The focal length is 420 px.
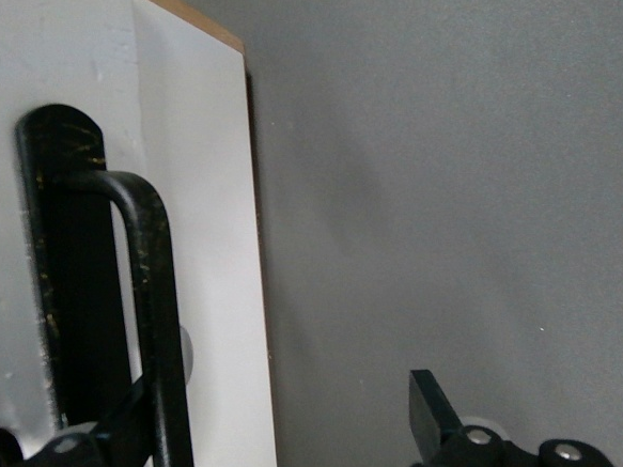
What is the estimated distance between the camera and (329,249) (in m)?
0.27

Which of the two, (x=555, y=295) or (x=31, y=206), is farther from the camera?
(x=555, y=295)

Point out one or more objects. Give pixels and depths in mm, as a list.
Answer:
- black handle (158, 301): 119 mm

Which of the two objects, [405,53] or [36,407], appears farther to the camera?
[405,53]

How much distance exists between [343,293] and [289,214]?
0.208 ft

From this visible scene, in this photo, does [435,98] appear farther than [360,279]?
No

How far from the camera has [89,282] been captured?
0.461 feet

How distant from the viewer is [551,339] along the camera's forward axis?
0.766ft

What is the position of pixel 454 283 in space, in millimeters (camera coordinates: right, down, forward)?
(86, 30, 248)

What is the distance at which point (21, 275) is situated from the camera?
127mm

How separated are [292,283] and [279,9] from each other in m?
0.18

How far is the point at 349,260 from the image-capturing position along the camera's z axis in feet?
0.88

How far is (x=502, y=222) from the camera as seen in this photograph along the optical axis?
0.23m

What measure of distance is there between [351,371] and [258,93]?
0.639ft

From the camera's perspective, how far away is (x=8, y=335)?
0.12m

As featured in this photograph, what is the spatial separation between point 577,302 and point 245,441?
0.699 feet

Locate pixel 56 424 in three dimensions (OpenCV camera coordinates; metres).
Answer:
(-0.083, 0.062, 0.133)

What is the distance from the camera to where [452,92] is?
23.5cm
